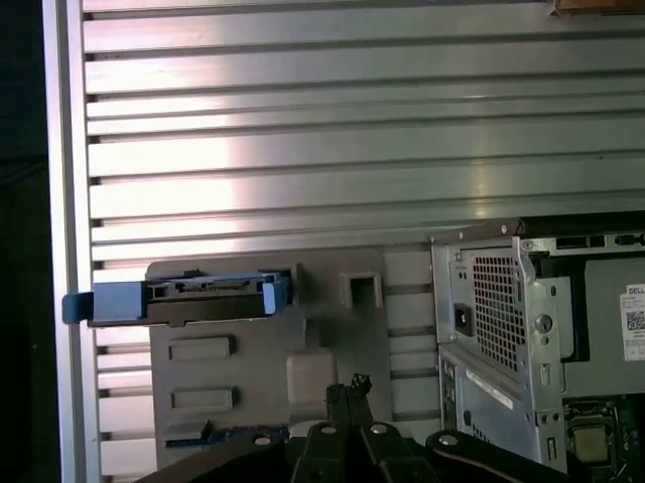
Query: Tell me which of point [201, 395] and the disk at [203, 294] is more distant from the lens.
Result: point [201, 395]
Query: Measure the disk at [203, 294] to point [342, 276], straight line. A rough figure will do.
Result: roughly 15 centimeters
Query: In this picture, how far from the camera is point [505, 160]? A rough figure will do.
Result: roughly 38 centimeters
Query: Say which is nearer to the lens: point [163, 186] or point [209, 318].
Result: point [209, 318]
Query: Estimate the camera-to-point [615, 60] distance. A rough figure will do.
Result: roughly 39 centimeters
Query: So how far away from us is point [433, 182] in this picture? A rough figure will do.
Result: roughly 38 centimeters
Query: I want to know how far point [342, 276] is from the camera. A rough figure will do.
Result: roughly 34 centimeters
